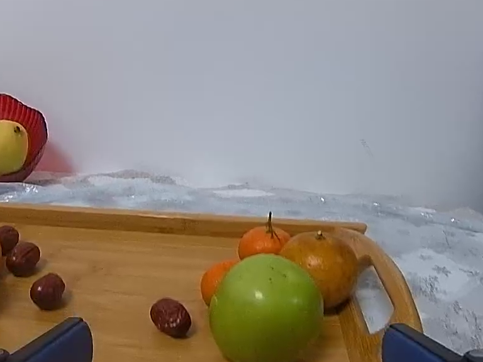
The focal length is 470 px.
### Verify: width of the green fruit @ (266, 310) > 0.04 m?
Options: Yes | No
Yes

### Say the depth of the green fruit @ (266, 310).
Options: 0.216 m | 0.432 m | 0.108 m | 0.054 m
0.216 m

